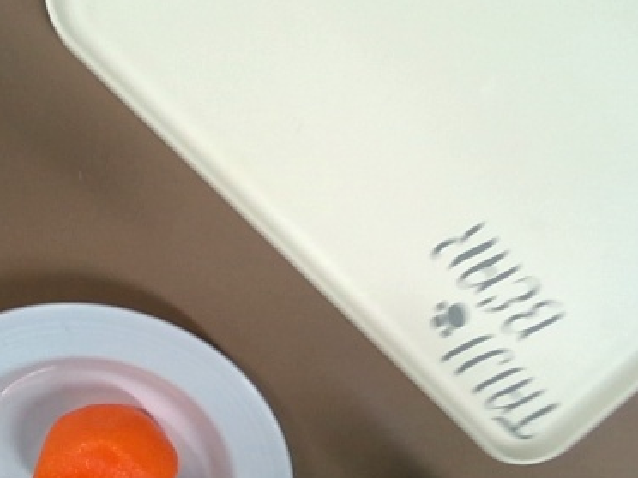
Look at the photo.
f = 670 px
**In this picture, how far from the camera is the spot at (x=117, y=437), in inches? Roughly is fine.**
13in

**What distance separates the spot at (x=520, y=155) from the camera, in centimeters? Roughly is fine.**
35cm

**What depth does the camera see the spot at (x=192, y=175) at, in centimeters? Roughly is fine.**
33cm

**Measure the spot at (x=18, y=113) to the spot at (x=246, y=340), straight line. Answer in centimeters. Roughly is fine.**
16cm

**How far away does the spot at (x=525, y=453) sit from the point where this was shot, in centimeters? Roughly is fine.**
39cm

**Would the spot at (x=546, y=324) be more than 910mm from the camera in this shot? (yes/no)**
no

